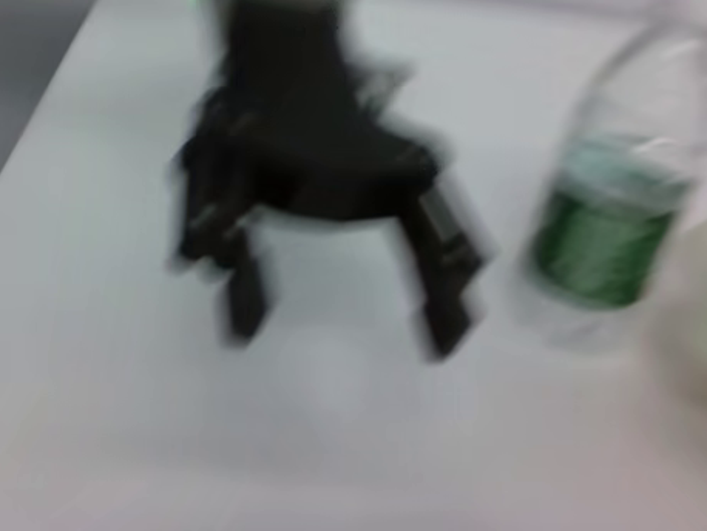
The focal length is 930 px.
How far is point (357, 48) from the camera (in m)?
0.65
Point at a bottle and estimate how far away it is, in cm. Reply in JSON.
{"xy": [649, 128], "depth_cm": 39.1}
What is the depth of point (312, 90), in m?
0.33
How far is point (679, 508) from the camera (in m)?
0.37
